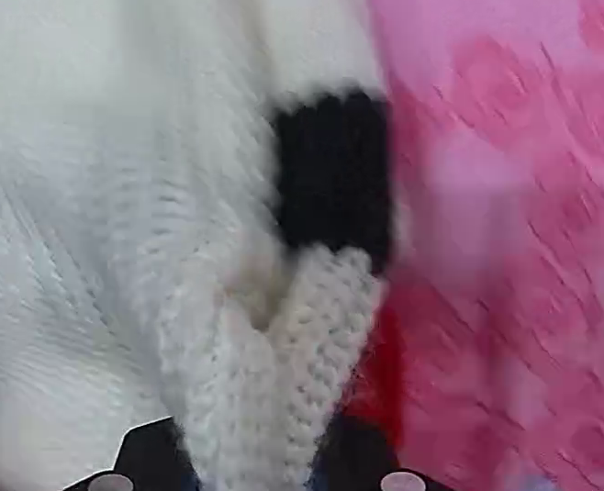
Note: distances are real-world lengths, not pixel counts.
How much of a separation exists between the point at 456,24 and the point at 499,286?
90mm

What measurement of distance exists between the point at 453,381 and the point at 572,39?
0.114 meters

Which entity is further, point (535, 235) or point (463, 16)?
point (463, 16)

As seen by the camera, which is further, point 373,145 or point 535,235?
point 535,235

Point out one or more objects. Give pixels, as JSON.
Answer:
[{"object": "black band", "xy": [333, 174]}, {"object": "white knitted sweater", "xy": [90, 174]}]

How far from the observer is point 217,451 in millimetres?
87

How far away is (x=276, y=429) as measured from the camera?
0.092 metres

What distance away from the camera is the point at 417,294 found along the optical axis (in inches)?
6.46

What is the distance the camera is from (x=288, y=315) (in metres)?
0.106

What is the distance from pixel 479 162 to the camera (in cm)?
16.6

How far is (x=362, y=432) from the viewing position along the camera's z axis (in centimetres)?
9.5

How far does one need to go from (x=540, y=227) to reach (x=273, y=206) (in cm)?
8.2

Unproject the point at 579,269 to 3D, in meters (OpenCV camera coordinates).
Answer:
(0.078, 0.007, 0.147)

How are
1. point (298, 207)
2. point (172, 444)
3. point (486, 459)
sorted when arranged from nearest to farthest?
point (172, 444) < point (298, 207) < point (486, 459)

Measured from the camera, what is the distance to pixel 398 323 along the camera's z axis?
0.164 metres

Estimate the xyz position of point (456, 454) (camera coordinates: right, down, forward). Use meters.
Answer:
(0.044, 0.058, 0.147)

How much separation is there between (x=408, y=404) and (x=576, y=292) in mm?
57

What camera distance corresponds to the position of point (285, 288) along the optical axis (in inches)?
4.43
